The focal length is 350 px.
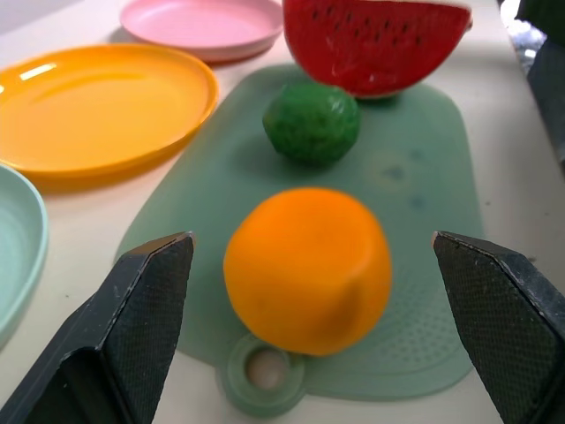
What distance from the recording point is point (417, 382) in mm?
152

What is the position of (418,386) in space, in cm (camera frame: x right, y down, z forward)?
(5.9, 7.6, 15.1)

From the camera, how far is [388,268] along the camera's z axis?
0.466 ft

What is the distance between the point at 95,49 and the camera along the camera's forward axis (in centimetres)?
33.4

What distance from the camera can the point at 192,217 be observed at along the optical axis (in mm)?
215

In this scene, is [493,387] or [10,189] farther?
[10,189]

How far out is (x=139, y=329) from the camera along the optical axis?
0.066 metres

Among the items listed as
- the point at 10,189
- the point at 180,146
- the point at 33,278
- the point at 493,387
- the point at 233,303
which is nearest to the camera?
the point at 493,387

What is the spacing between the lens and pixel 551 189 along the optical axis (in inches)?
9.61

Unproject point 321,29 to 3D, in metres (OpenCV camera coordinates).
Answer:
(0.032, -0.156, 0.292)

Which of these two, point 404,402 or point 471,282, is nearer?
point 471,282

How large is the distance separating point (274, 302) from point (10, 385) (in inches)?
4.94

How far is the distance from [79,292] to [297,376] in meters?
0.119

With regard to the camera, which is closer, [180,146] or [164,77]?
[180,146]

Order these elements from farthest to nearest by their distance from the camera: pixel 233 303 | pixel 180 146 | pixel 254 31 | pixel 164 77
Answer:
pixel 254 31, pixel 164 77, pixel 180 146, pixel 233 303

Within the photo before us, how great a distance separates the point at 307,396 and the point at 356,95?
9.69 inches

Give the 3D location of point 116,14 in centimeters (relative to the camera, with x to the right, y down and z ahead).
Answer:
(-22.3, -26.7, 45.9)

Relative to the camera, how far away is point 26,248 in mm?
193

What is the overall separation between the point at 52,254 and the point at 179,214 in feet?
0.239

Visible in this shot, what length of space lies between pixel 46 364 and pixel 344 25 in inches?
12.09

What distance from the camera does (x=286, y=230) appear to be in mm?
137

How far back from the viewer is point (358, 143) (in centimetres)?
27.0

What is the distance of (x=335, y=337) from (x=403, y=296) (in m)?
0.067
